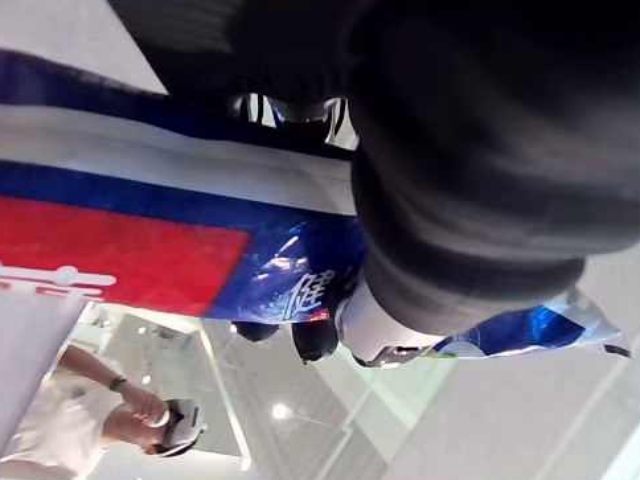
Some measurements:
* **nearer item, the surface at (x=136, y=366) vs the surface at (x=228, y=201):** The surface at (x=228, y=201)
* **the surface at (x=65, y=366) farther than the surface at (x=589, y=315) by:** 0.352 m
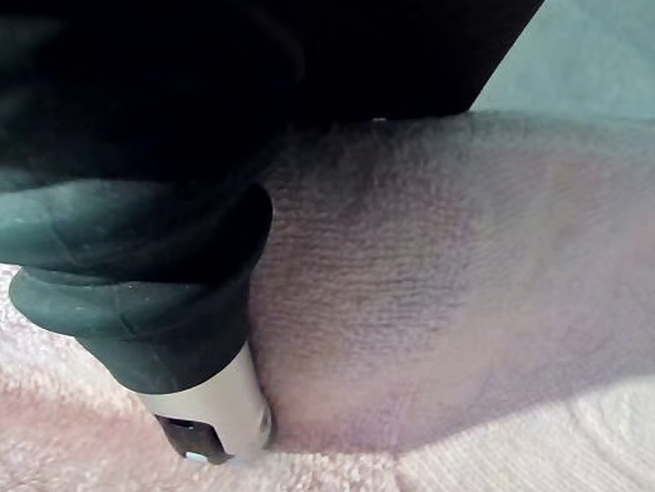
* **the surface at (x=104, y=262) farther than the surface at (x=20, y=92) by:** 0.023 m
